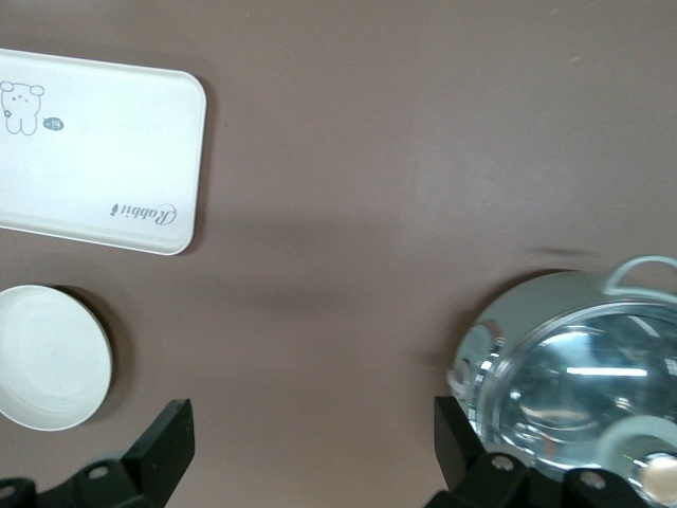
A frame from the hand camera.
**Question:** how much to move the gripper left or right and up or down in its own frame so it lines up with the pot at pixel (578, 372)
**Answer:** Move 26.1 cm to the right and 9.2 cm down.

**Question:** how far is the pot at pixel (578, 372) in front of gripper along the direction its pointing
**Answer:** About 24.9 cm along the axis.

